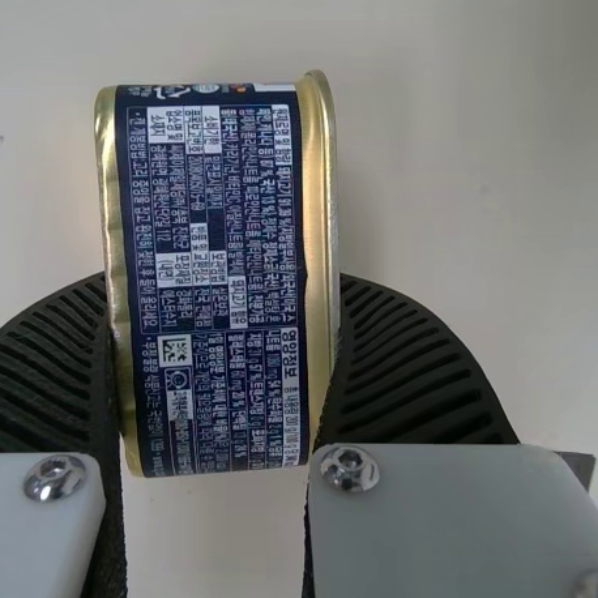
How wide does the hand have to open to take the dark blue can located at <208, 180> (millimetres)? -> roughly 45 mm
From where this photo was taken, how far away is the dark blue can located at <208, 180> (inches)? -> It's 3.9 in away.
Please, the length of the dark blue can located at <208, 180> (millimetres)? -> Roughly 78 mm at its longest.
